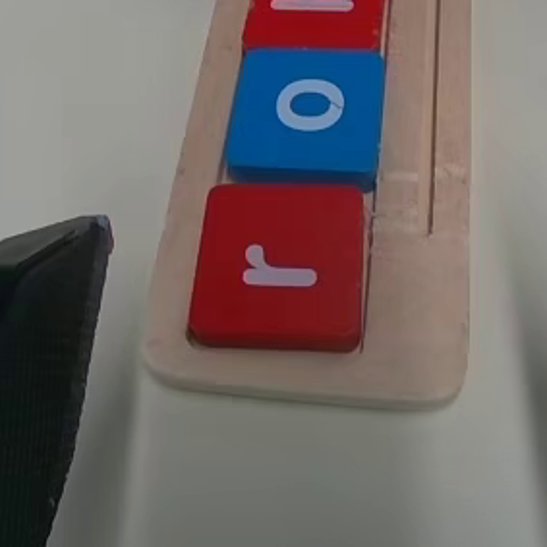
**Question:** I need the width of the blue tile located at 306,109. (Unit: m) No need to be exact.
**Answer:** 0.03

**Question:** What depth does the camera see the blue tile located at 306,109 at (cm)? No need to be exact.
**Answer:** 14

